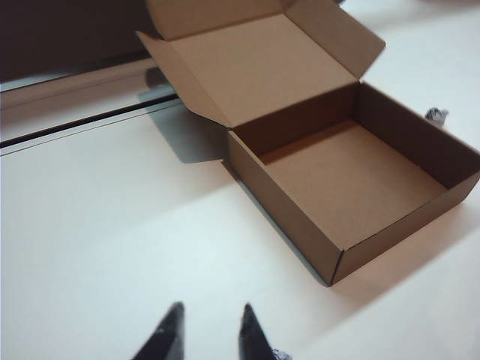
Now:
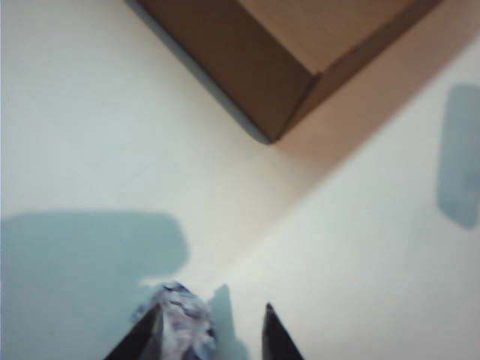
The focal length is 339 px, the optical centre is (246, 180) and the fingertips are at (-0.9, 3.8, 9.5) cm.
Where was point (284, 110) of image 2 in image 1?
[332, 267]
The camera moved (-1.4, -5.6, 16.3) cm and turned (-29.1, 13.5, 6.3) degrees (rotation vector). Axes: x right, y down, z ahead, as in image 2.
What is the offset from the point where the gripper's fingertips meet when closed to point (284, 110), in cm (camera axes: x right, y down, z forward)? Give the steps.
Same point in image 1: (332, 267)
Lens distortion: small
Corrected for the turn = (332, 267) rotated by (29.1, -13.5, -6.3) degrees = (248, 85)
Disparity in x = 248 - 284 = -36 px
Pixels from centre = 248 - 246 = 2 px
Depth = (focal length * move right - pixels from centre * move ahead) / disparity = (339 * (-1.4) - 2 * 16.3) / (-36) = (-474.6 - 32.6) / (-36) = -507.2 / (-36) = 14.1 cm
Right of the camera = (x - centre x) * depth / focal length = (284 - 246) * 14.1 / 339 = 1.6 cm
Down from the camera = (y - centre y) * depth / focal length = (110 - 180) * 14.1 / 339 = -2.9 cm
From the fingertips = (right, down, depth) - fingertips = (1.6, -2.9, 14.1) - (-0.9, 3.8, 9.5) = (2.5, -6.7, 4.6) cm
Would the fingertips close on that exact spot? no
